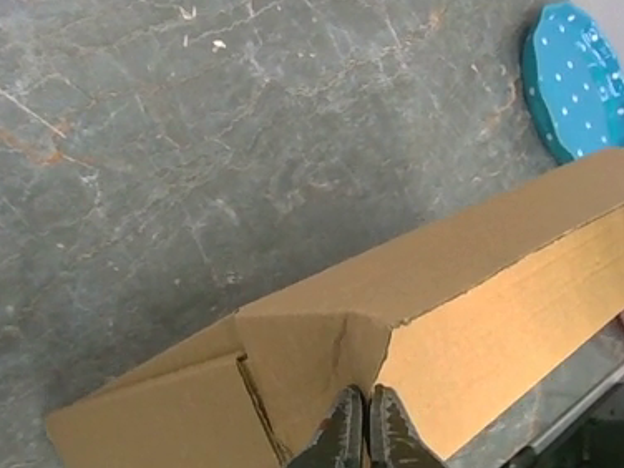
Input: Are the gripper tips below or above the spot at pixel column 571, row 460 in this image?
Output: above
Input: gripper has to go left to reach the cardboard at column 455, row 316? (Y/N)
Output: N
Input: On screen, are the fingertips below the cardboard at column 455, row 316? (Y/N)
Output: Y
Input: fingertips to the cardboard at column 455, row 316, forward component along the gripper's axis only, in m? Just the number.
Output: 0.057
